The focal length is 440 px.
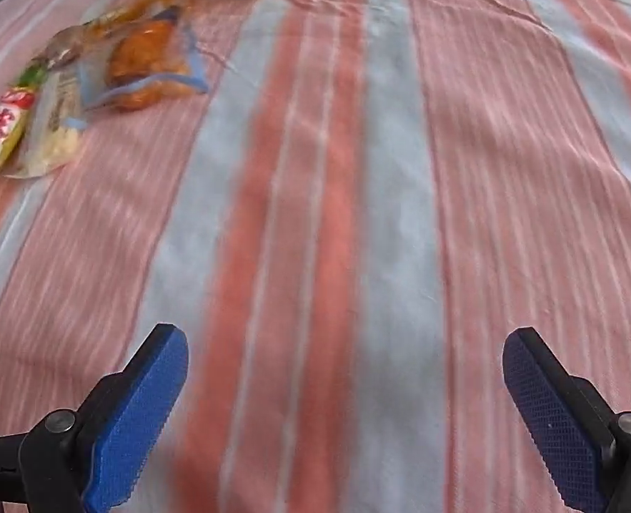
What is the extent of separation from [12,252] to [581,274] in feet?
0.808

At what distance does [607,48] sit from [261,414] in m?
0.259

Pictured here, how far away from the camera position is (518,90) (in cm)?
18.7

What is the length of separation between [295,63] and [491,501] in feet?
0.710

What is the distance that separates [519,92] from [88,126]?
0.233 meters

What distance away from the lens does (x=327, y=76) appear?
0.209 meters

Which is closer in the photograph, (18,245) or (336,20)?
(18,245)

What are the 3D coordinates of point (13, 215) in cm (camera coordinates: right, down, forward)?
(-16.2, -1.7, 19.6)

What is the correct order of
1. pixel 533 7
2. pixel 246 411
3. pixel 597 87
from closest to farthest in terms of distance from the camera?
pixel 246 411, pixel 597 87, pixel 533 7

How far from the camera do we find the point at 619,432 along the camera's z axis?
0.062 m

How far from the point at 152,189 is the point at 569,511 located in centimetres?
19.9

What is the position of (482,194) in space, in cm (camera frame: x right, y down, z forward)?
(6.3, -2.3, 15.8)

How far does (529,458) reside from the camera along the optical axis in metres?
0.107

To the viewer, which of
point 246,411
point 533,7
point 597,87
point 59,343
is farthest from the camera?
point 533,7

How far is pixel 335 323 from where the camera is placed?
0.141m

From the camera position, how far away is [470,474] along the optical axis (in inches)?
4.28

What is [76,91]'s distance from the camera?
0.744 ft

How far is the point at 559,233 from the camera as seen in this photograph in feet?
0.470

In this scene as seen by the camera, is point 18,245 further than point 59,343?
Yes

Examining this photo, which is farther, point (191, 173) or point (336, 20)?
point (336, 20)

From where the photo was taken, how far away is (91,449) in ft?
0.220

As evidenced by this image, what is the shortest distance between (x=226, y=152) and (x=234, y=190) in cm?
2.4

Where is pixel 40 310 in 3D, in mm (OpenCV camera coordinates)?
(-116, 26, 160)
